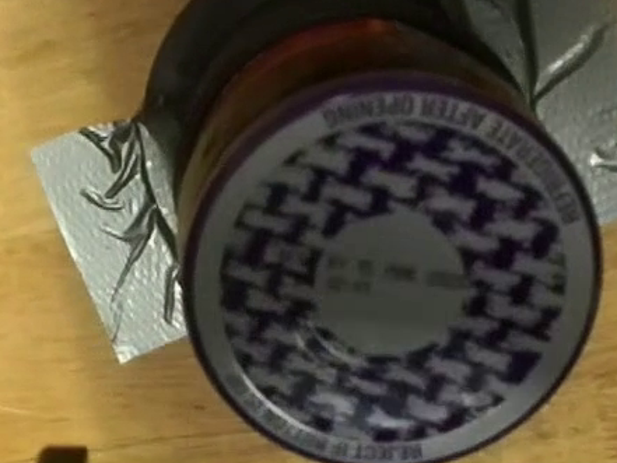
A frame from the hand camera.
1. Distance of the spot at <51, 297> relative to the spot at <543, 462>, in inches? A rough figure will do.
6 in.
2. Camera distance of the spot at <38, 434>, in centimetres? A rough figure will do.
31 cm.
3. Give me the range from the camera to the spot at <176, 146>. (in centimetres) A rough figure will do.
28 cm.
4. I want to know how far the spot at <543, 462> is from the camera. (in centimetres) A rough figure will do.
32 cm.
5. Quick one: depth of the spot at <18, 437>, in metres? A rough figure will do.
0.31 m.
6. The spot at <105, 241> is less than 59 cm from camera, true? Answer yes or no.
Yes.
